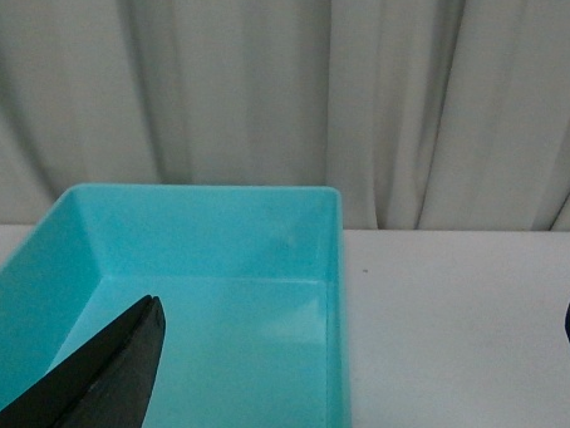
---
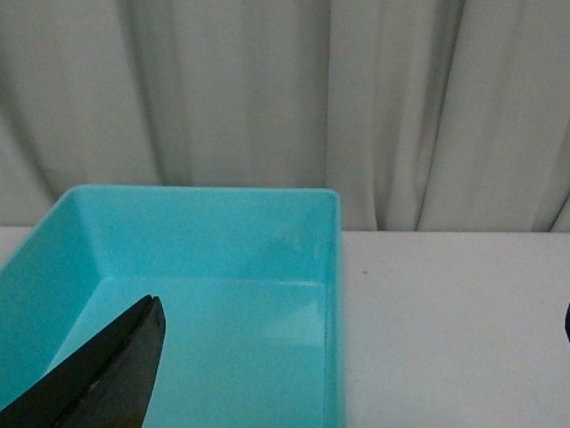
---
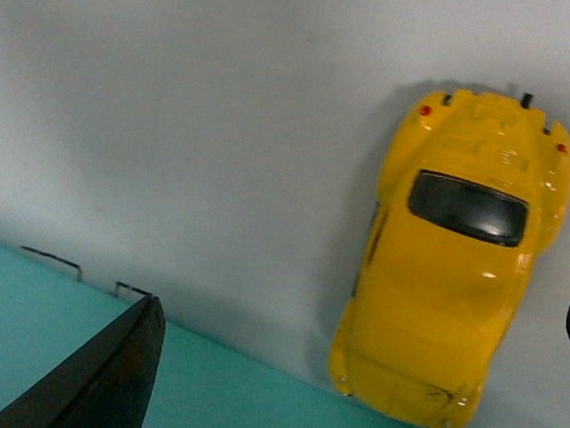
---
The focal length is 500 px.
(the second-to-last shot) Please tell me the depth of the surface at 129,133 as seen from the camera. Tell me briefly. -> Somewhere near 48.9 cm.
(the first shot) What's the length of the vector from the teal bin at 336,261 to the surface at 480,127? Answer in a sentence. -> It's about 21.0 cm.
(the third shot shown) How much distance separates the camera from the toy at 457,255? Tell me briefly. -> Roughly 10.7 cm from the viewpoint.
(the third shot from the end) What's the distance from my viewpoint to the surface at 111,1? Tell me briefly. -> Around 41.3 cm.
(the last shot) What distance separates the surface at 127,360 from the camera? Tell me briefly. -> 8.6 cm from the camera.
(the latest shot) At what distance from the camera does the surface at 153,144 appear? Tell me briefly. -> Estimated at 17.9 cm.
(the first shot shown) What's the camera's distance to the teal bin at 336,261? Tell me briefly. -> 37.8 cm.
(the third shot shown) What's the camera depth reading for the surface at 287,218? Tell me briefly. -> Roughly 16.8 cm.
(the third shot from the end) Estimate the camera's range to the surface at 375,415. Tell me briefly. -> Looks like 37.1 cm.
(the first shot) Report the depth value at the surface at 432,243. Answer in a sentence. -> I'd say 54.1 cm.
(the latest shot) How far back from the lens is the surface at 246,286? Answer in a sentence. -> It's 18.6 cm away.
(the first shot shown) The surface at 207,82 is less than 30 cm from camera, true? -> Nope
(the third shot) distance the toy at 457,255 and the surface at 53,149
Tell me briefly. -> Roughly 16.2 cm.
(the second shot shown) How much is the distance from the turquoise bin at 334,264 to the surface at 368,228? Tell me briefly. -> About 18.7 cm.
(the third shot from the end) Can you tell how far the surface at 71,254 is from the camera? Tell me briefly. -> Roughly 44.2 cm.
